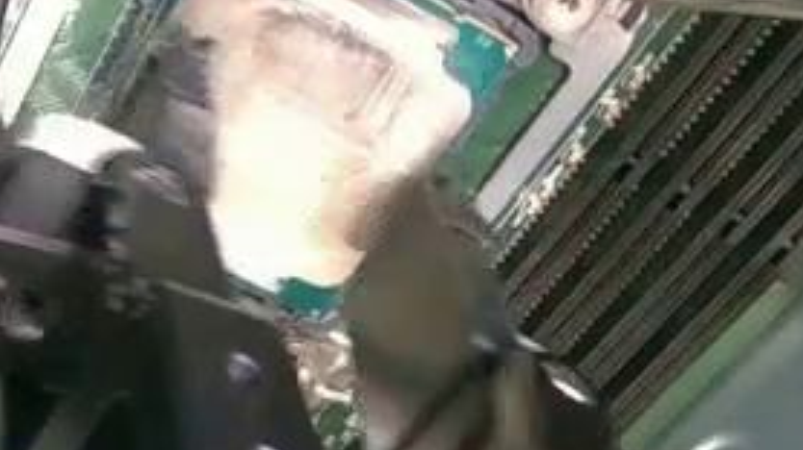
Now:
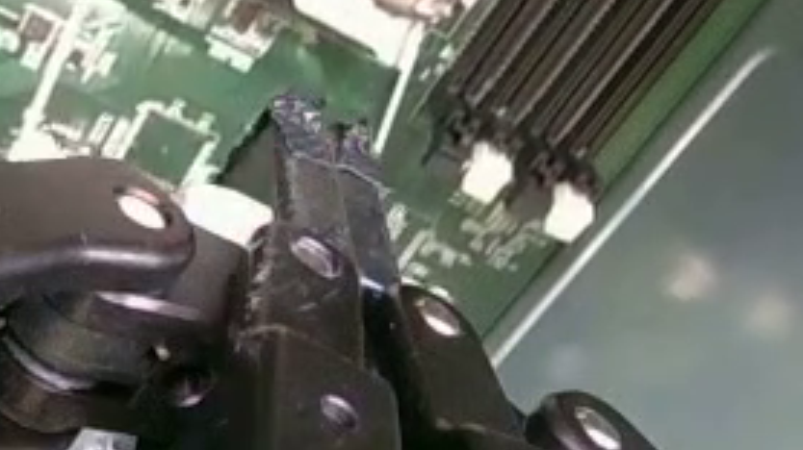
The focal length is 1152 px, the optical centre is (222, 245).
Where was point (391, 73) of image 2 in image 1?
hidden
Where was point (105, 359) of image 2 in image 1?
moved
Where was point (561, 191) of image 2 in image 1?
out of view
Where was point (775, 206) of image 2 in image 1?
out of view
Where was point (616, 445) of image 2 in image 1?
on the gripper
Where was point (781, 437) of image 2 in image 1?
out of view
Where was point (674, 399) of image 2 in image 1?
out of view
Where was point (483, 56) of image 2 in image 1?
hidden
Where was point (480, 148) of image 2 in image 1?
out of view
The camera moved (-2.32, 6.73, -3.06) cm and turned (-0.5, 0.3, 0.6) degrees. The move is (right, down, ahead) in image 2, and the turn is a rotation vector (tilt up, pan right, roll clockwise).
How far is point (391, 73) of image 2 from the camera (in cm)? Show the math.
In image 1: hidden, so can't triangulate
Depth by eye ≈ 23.2 cm
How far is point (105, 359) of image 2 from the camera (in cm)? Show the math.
In image 1: it moved, so can't triangulate
Depth by eye ≈ 10.9 cm
